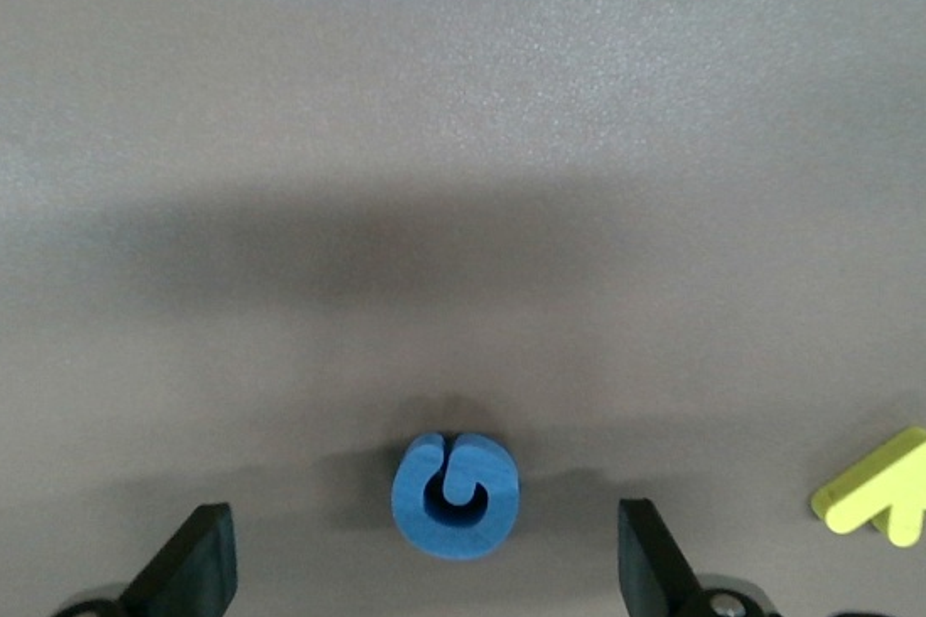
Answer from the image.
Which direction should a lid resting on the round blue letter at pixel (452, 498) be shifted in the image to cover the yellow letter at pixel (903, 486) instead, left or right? Right
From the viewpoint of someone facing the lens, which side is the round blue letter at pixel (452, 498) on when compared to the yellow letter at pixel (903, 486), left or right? Right
